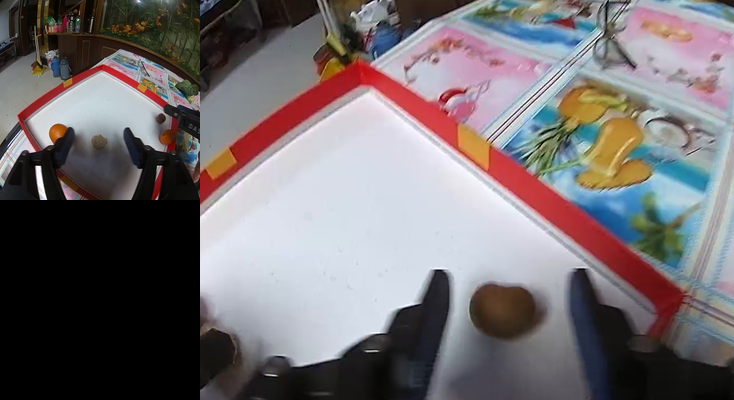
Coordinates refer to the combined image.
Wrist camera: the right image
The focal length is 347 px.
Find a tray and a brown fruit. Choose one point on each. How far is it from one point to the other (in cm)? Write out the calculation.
Tray: at (546, 193), depth ≈ 14.9 cm
Brown fruit: at (503, 310), depth ≈ 13.0 cm
Difference in the image plane ≈ 4.9 cm
Depth difference = 14.9 - 13.0 = 1.9 cm
Distance = √(difference in the image plane² + depth difference²) = √(4.9² + 1.9²) = 5.3 cm
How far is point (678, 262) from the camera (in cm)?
15.0
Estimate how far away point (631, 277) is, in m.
0.13
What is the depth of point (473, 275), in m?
0.15
